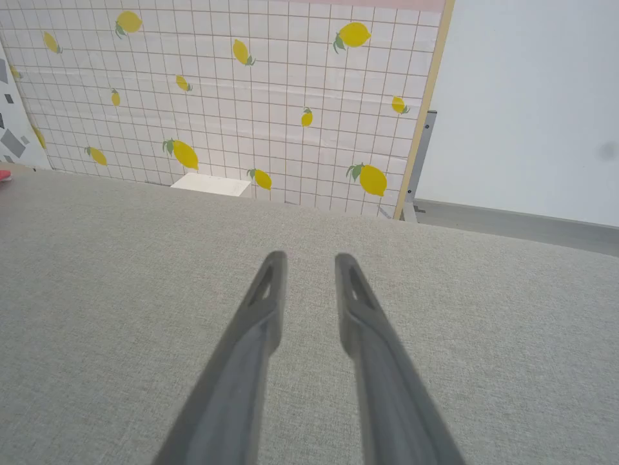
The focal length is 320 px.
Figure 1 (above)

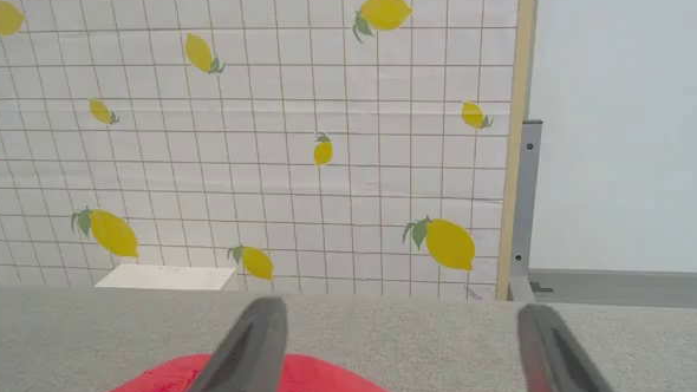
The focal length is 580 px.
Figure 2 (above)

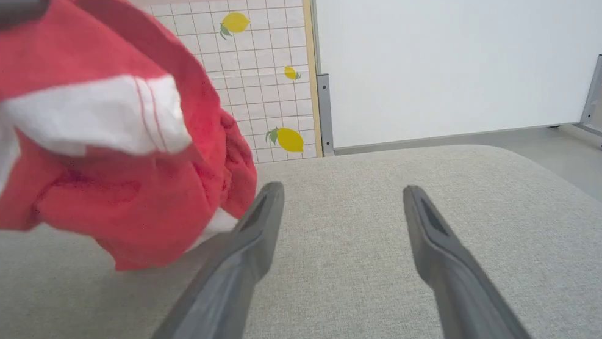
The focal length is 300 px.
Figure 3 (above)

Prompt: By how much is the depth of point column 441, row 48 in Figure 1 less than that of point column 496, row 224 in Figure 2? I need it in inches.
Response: 8.0in

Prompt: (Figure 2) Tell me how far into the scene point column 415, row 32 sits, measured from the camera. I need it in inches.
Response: about 34.1in

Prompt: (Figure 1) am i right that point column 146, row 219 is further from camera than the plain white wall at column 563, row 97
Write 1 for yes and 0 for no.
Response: 0

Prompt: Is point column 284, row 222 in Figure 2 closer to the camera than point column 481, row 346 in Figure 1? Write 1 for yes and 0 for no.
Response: 0

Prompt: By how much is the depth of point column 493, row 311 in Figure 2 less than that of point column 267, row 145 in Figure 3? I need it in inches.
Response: 22.5in

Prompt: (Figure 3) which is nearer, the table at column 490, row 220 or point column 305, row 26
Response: the table at column 490, row 220

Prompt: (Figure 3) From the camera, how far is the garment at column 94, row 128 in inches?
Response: about 5.5in

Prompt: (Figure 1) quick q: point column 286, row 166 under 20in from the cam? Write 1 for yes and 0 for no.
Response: 0

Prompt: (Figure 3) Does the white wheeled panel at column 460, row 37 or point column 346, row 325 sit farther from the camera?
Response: the white wheeled panel at column 460, row 37

